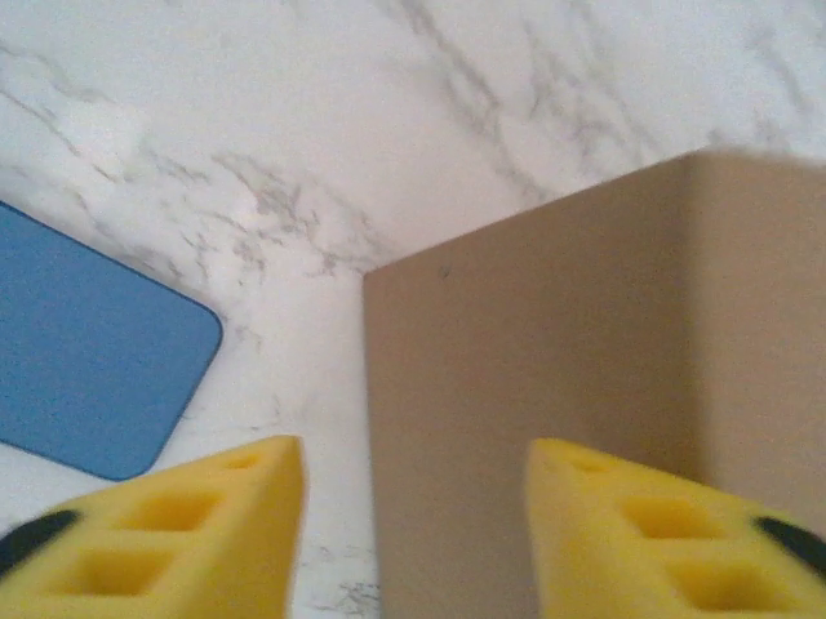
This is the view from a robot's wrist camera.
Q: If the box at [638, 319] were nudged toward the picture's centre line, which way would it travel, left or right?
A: Left
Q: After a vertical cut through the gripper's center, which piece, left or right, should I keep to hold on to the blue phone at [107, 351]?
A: Left
